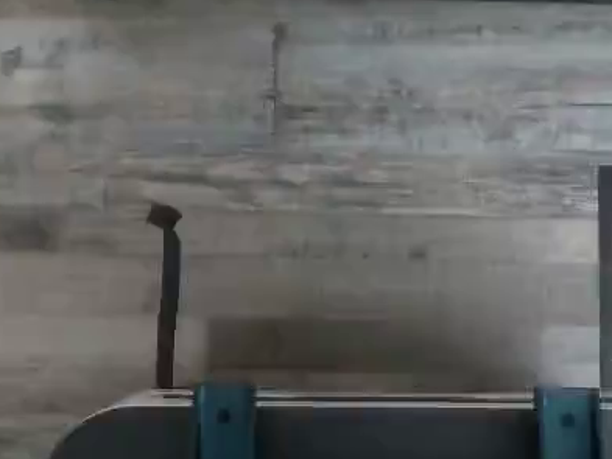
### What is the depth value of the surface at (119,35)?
40.0 in

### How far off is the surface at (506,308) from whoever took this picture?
38.7 in

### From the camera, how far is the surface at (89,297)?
39.6 in

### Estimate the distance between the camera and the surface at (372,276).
39.0 in

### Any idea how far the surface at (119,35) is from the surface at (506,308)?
19.8 in

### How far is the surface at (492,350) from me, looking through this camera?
38.6 in

